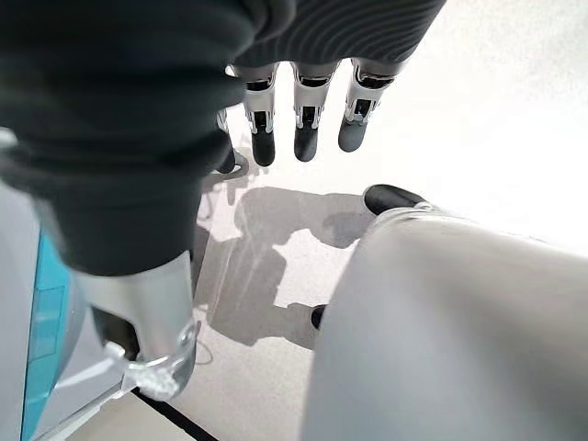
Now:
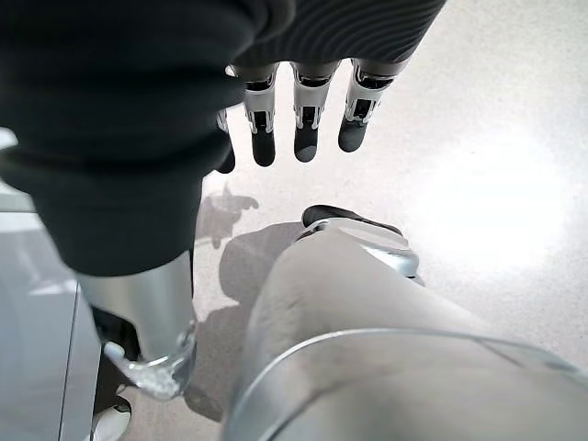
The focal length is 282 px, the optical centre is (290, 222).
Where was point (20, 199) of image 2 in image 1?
hidden
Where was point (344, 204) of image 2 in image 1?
[404, 183]
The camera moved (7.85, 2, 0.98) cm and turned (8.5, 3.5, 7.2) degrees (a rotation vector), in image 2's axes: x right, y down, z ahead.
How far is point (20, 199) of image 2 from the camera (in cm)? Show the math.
Same point in image 1: hidden, so can't triangulate
Estimated depth ≈ 40.2 cm
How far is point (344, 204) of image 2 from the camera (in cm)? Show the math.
Same point in image 1: (404, 183)
Lens distortion: small
Corrected for the turn = (404, 183) rotated by (-8.5, -3.5, -7.2) degrees = (380, 213)
Shift in x = 380 − 344 = 36 px
Pixels from centre = 380 − 290 = 90 px
Depth = (focal length × move right − pixels from centre × move ahead) ÷ shift = (282 × 7.85 − 90 × 0.98) ÷ 36 = (2213.7 − 88.2) ÷ 36 = 2125.5 ÷ 36 = 59.0 cm
